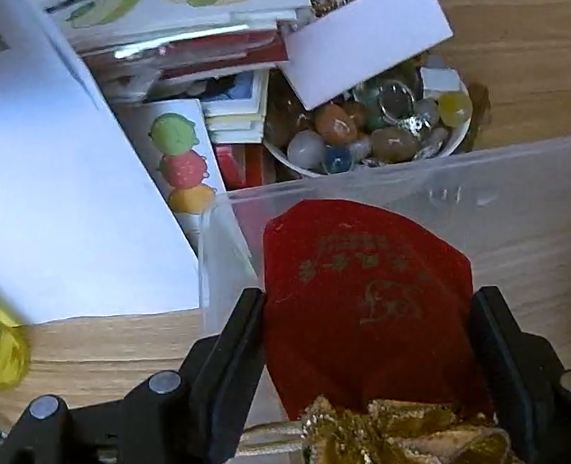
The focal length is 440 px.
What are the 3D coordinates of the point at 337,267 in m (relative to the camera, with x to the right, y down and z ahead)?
(0.013, 0.009, 0.108)

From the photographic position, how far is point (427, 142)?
187 millimetres

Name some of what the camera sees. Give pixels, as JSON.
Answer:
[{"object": "clear bin", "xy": [552, 183]}]

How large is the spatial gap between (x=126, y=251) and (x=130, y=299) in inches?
1.65

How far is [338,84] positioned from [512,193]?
89 mm

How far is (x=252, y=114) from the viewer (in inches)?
5.95

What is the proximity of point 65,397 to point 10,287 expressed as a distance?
0.205ft

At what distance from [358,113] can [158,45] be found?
9.9 cm

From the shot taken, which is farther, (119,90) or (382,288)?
(119,90)

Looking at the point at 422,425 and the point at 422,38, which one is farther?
the point at 422,38

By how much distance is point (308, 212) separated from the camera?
12.7 cm

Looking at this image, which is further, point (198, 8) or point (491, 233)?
point (491, 233)

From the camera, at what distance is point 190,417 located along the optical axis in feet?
0.255

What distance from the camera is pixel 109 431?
2.97 inches

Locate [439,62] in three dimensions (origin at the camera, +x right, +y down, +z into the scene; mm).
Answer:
(79, -89, 207)

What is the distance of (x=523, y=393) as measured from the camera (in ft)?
0.226

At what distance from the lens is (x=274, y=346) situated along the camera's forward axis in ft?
0.339

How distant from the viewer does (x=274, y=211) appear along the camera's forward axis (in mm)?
161
